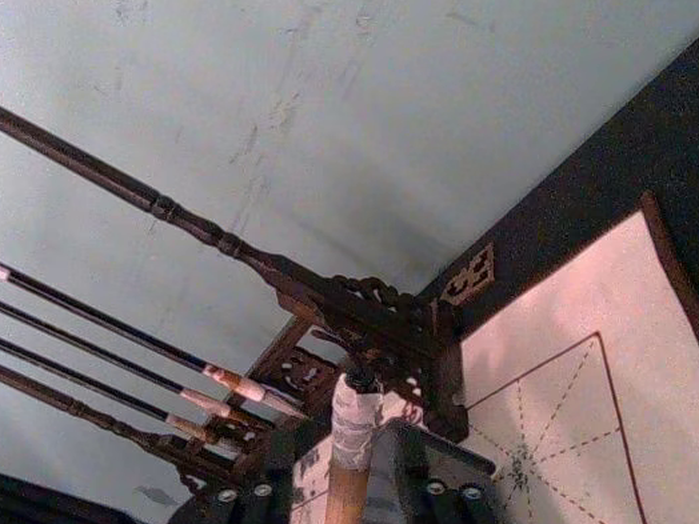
Please report the distance between the lens and point (x=550, y=71). Reply in plain English.
I'd estimate 31.7 cm.

Please report the distance between the lens and the handle at (x=347, y=490). Reply in plain English.
I'd estimate 15.4 cm.

Please report the distance between the lens and point (x=620, y=270). Reply in plain English.
I'd estimate 25.1 cm.

Please report the distance between the lens and point (x=128, y=260). Reply in plain English.
I'd estimate 47.6 cm.

Please report the distance between the lens and point (x=154, y=60). Reply in plain English.
I'd estimate 34.3 cm.

Please report the distance between the lens and point (x=103, y=294). Reply in plain English.
I'd estimate 51.3 cm.

